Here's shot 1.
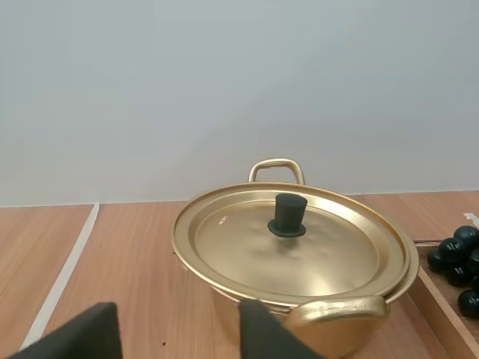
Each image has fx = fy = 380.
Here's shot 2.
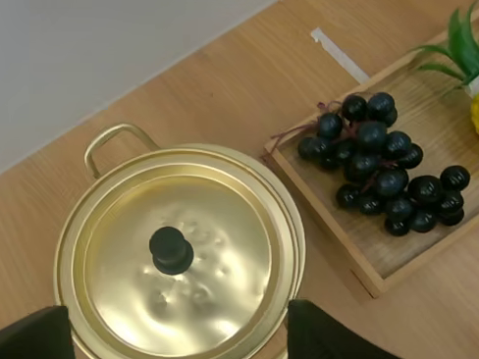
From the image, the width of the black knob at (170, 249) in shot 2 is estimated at 2.5cm.
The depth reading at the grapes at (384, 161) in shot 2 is 30.1cm.
